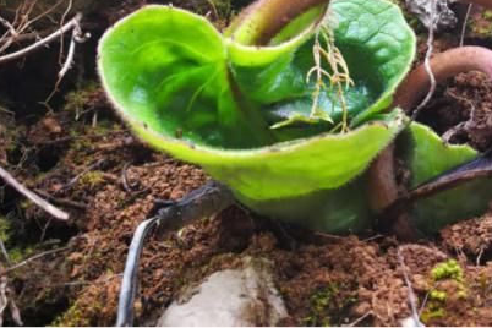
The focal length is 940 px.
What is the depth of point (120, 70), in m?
0.140
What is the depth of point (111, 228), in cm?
16.1
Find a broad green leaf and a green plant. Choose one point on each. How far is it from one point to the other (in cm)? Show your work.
Broad green leaf: pixel (222, 115), depth: about 15.1 cm
Green plant: pixel (344, 89), depth: about 15.5 cm
Difference across the image: about 2.0 cm
Depth difference = 15.5 - 15.1 = 0.4 cm
Distance = sqrt(difference across the image^2 + depth difference^2) = sqrt(2.0^2 + 0.4^2) = 2.0 cm
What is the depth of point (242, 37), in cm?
13.9
